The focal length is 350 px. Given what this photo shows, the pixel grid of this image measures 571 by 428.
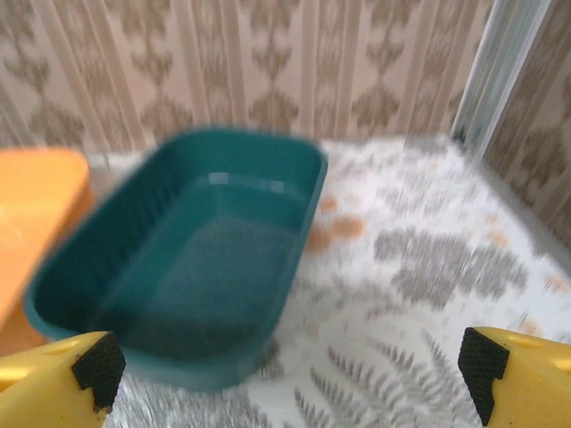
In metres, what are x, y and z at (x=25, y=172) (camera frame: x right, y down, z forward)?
(-0.251, -0.039, 0.329)

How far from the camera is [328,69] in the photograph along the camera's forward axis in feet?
1.441

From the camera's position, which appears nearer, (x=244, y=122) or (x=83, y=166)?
(x=83, y=166)

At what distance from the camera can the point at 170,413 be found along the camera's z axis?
21.9cm

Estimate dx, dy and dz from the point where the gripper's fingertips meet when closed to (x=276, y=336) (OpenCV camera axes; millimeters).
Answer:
(-10, 55, 164)

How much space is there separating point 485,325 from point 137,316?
0.266m

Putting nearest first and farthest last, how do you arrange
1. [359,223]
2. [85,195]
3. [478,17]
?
[85,195] < [359,223] < [478,17]

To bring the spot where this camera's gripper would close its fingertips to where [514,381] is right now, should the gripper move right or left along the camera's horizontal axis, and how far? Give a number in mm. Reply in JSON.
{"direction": "right", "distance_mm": 47}

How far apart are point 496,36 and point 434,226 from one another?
25.9 centimetres

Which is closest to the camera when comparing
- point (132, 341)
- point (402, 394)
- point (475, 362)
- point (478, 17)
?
point (475, 362)

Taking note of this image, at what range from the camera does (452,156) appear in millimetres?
435

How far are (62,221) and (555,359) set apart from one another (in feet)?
0.979

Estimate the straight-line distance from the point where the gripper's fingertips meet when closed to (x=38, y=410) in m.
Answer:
0.056

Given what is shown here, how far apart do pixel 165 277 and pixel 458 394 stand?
9.26 inches

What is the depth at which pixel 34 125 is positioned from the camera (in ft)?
1.451

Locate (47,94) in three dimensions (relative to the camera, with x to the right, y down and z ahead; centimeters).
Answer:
(-29.3, -14.5, 42.0)

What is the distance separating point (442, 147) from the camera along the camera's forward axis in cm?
45.0

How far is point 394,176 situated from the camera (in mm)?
405

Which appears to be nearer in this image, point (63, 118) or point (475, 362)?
point (475, 362)

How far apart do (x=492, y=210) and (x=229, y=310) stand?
283 millimetres

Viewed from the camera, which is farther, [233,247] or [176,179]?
[176,179]

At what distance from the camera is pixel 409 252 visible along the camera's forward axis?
1.042ft

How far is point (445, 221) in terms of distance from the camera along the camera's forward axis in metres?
0.348

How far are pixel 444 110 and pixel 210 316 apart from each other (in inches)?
16.94

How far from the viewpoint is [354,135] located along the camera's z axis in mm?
507

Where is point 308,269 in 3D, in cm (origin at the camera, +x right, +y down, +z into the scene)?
(1.8, 4.9, 30.4)

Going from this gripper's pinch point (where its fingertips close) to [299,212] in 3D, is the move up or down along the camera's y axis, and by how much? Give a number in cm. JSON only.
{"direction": "up", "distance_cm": 3.7}
